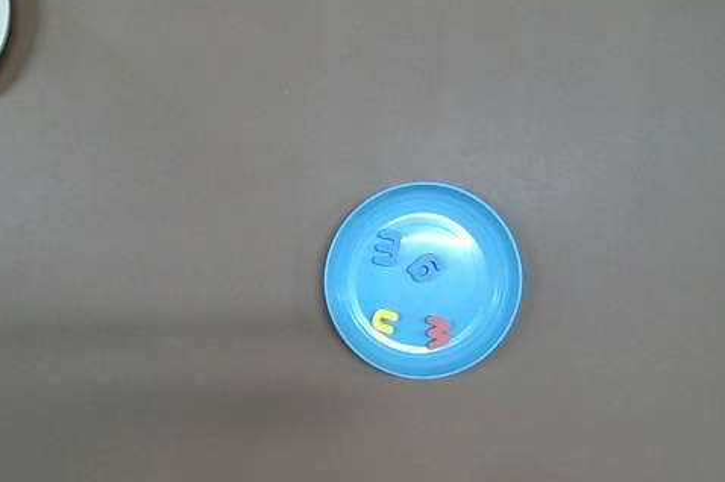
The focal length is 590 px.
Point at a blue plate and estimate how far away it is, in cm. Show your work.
Location: (423, 276)
Edges: (423, 182), (423, 378)
Size in pixels = 378 - 182 = 196 px
Real size ≈ 19.7 cm
Depth = focal length * real size / size in pixels = 590 * 19.7 / 196 = 59.3 cm
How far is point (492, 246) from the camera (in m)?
0.591
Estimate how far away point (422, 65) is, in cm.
58.7
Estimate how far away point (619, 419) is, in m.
0.618
